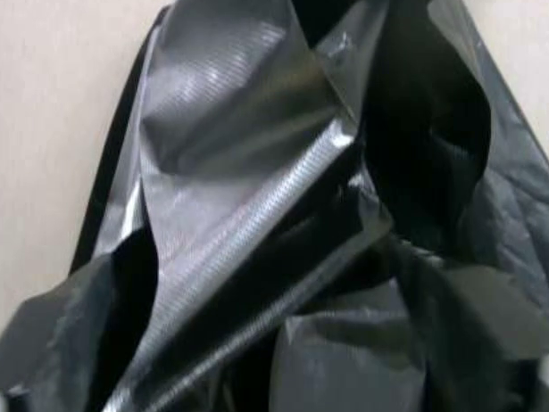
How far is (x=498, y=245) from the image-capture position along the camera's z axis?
9.81 inches

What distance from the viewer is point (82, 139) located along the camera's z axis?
339 millimetres

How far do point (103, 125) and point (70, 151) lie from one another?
0.034 m

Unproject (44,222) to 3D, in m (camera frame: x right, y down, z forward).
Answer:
(-0.192, 0.010, 0.341)

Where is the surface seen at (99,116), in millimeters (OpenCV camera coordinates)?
(-141, -54, 338)

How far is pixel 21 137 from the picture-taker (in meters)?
0.350

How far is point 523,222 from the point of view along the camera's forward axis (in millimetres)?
253

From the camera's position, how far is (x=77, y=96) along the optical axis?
342 millimetres

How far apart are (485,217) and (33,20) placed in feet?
1.176

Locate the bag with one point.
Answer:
(288,261)

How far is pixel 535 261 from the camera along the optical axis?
24.9cm

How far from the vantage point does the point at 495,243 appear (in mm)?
249

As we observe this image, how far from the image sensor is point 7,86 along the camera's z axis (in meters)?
0.356
